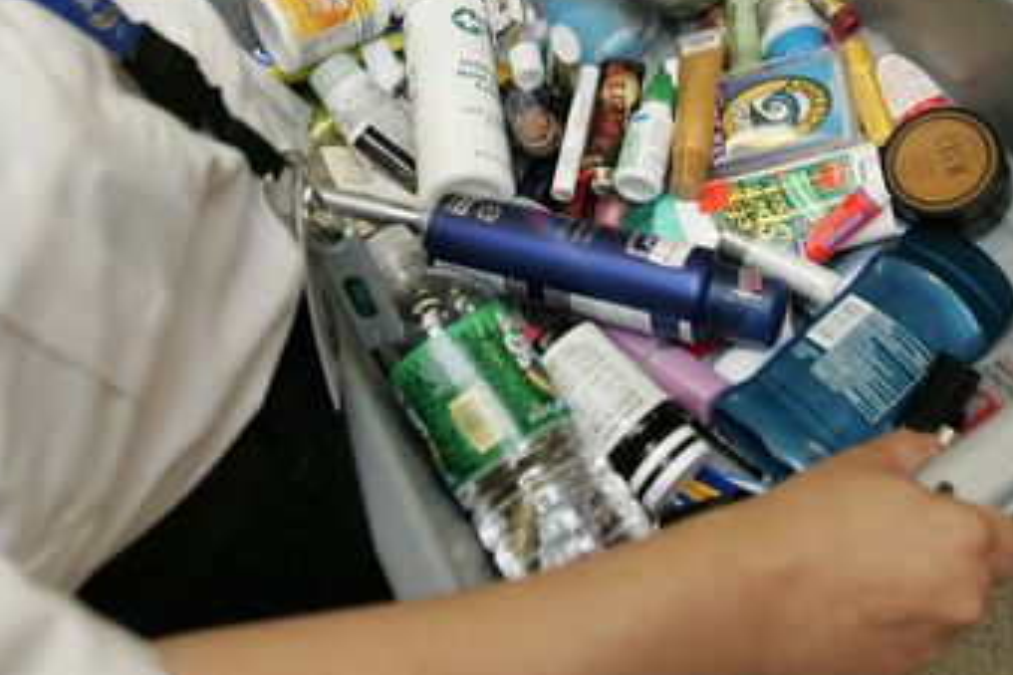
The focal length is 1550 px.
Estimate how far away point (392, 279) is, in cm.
73.5
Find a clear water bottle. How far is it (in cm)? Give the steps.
Pixel: (497, 419)
Opposite edges: (378, 231), (581, 557)
Size in pixels = √((581 - 378)² + (557 - 231)²) = 384 px
Real size ≈ 16.7 cm
Depth = focal length · real size / size in pixels = 1550 · 16.7 / 384 = 67.4 cm
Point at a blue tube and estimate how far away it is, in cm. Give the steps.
Pixel: (608, 270)
Opposite edges: (425, 222), (784, 318)
Size in pixels = √((784 - 425)² + (318 - 222)²) = 372 px
Real size ≈ 16.4 cm
Depth = focal length · real size / size in pixels = 1550 · 16.4 / 372 = 68.3 cm
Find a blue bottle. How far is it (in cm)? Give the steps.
Pixel: (868, 350)
Opposite edges: (733, 449), (990, 258)
Size in pixels = √((990 - 733)² + (449 - 258)²) = 320 px
Real size ≈ 13.9 cm
Depth = focal length · real size / size in pixels = 1550 · 13.9 / 320 = 67.3 cm
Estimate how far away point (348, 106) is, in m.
0.81
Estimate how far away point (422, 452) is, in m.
0.70
